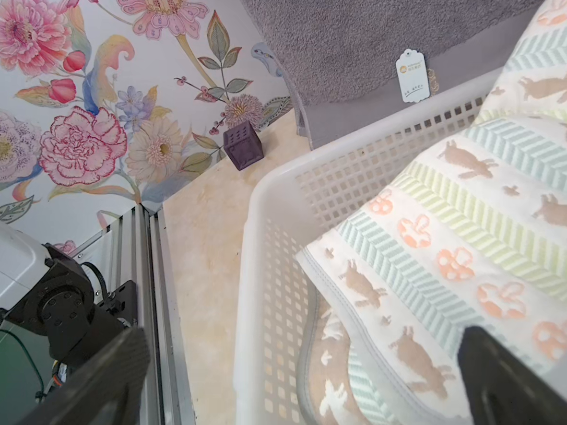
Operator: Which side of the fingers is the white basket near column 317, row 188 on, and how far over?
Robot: 1.5 cm to the right
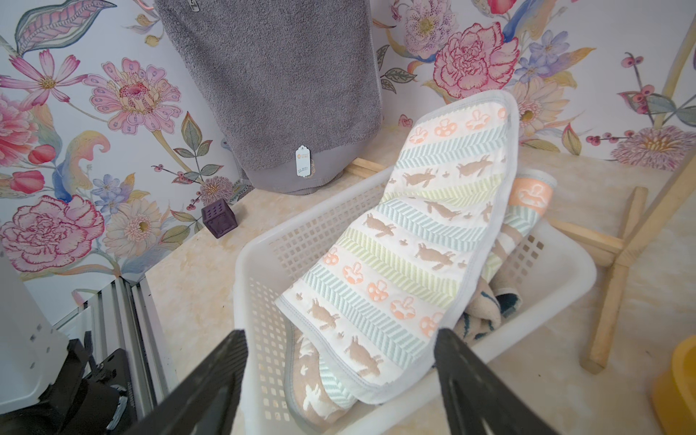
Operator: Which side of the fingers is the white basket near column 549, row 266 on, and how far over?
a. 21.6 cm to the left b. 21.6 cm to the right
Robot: b. 21.6 cm to the right
